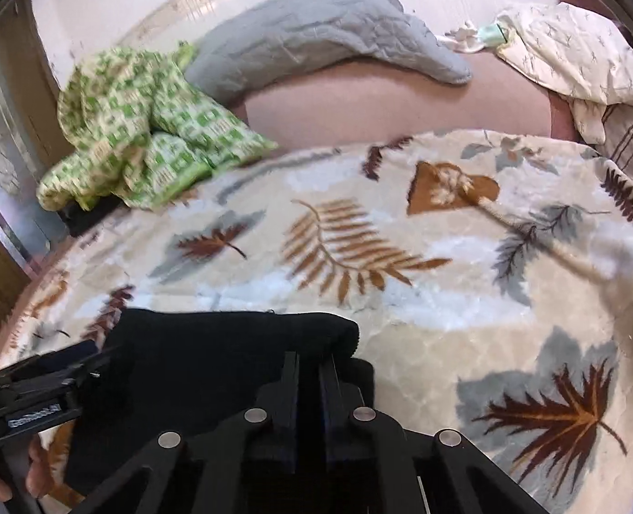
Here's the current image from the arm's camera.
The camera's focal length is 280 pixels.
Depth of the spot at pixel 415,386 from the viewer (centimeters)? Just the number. 15.2
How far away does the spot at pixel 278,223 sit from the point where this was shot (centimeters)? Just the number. 32.7
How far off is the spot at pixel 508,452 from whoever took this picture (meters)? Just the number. 0.100
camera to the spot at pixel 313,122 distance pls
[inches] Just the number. 19.9
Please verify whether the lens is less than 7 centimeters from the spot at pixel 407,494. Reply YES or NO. YES.
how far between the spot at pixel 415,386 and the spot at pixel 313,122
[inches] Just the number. 19.5
